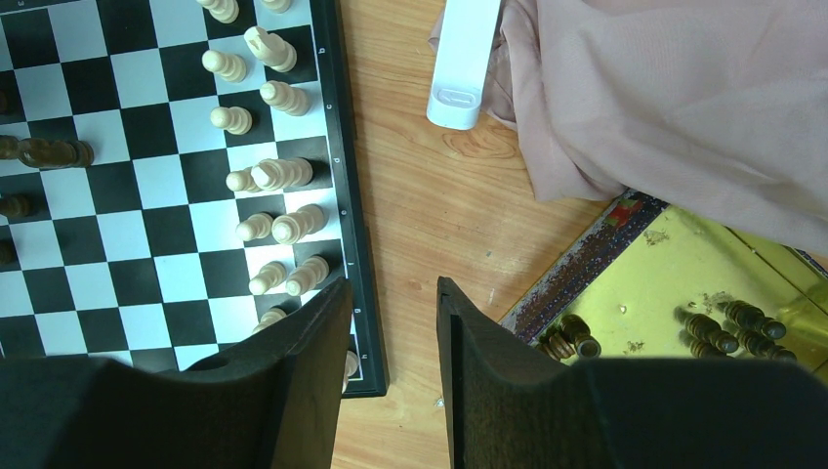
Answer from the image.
Prompt: how far left-right is the pink cloth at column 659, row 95 relative to the hand
Reply in plain English.
Response: It's 10.5cm to the right.

Prompt: how far left-right is the dark pawn at column 743, row 313 relative to the hand
Reply in plain English.
Response: It's 21.0cm to the right.

Prompt: how far left-right is the chessboard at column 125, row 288 relative to the hand
Reply in plain English.
Response: It's 18.5cm to the left.

Prompt: Measured only along the gripper's pointing direction, how far away from the fingertips is the dark pawn at column 743, row 313? Reply in plain English.
Response: Still 4.6cm.

Prompt: Would the chessboard remain out ahead of the end effector after it moves 10cm forward? (Y/N)
Response: N

Prompt: depth of the pink cloth
Reply in plain English.
Response: About 16.5cm from the camera.

